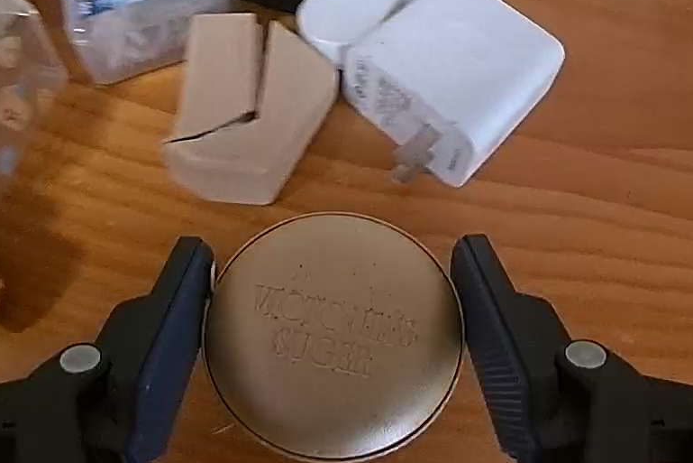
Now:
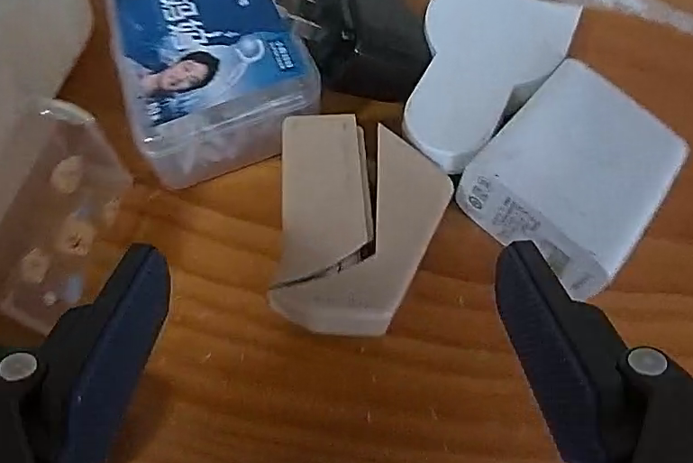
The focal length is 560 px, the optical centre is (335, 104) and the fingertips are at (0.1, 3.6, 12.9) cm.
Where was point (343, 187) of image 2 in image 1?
[236, 67]
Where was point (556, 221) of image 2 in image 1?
[426, 98]
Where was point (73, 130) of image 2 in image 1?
[17, 20]
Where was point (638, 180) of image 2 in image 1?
[511, 70]
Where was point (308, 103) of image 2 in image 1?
[214, 3]
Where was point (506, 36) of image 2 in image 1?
out of view
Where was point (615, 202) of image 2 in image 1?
[487, 87]
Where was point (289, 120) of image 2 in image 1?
[197, 17]
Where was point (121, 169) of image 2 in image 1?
[59, 67]
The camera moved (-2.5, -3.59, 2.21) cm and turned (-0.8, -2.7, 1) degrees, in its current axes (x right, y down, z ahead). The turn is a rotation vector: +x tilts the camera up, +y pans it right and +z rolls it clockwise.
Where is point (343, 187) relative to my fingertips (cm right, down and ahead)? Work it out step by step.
Match in image 1: (236, 67)
Lens distortion: small
Corrected for the turn = (236, 67) rotated by (0.8, 2.7, -1) degrees = (262, 61)
Shift in y = 61 - 187 = -126 px
Pixels from centre = 61 - 104 = -43 px
Depth = (focal length * move down - pixels from centre * move ahead) / shift = (560 * (-3.59) - (-43) * 2.21) / (-126) = (-2010.4 - (-95.03)) / (-126) = -1915.37 / (-126) = 15.2 cm
Right of the camera = (x - centre x) * depth / focal length = (343 - 335) * 15.2 / 560 = 0.2 cm
Down from the camera = (y - centre y) * depth / focal length = (187 - 104) * 15.2 / 560 = 2.3 cm
Offset = (right, down, depth) - fingertips = (0.2, 2.3, 15.2) - (0.1, 3.6, 12.9) = (0.1, -1.3, 2.3) cm
Between the fingers? no
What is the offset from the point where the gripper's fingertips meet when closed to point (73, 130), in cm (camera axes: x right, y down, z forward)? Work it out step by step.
Match in image 1: (17, 20)
Lens distortion: too large to triangulate
Depth ~ 14.6 cm
Right of the camera ~ -7.4 cm
Down from the camera ~ 0.7 cm
Offset = (right, down, depth) - fingertips = (-7.4, 0.7, 14.6) - (0.1, 3.6, 12.9) = (-7.5, -2.9, 1.7) cm
Between the fingers? no
